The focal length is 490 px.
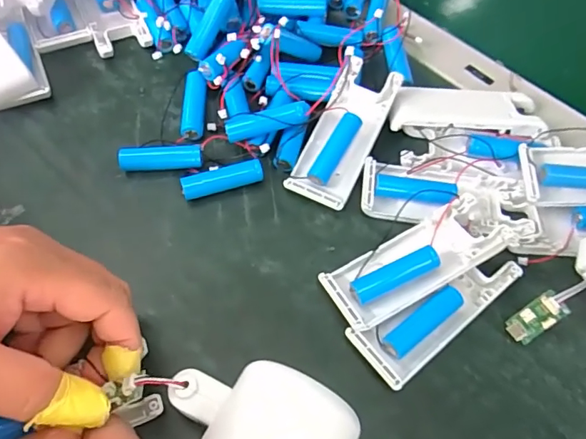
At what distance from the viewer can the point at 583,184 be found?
0.300 metres

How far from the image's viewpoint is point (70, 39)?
0.349 meters

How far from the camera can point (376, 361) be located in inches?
10.08

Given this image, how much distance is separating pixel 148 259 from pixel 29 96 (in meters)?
0.141

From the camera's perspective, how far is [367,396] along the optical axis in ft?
0.840

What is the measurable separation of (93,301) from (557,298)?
0.236 meters

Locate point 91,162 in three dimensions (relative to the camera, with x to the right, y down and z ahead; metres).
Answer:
(-0.127, -0.036, 0.309)

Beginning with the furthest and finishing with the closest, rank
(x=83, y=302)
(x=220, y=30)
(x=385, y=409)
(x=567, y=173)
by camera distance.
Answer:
1. (x=220, y=30)
2. (x=567, y=173)
3. (x=385, y=409)
4. (x=83, y=302)

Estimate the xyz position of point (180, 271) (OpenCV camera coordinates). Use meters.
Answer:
(-0.065, 0.030, 0.285)

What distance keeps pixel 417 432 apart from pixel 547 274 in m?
0.122

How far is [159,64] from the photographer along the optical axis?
356 millimetres

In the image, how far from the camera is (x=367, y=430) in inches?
9.72

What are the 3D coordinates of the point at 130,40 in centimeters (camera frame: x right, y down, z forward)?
(-12.2, -13.4, 36.6)

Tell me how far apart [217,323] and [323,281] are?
0.064 m

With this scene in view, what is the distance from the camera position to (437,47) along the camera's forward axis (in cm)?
37.9

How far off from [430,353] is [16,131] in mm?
294

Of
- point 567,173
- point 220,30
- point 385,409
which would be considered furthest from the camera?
point 220,30

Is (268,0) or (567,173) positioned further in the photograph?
(268,0)

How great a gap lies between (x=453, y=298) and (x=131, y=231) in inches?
7.50

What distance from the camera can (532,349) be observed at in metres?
0.273

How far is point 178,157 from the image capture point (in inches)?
12.09

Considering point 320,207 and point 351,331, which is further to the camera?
point 320,207

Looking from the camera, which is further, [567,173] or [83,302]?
[567,173]
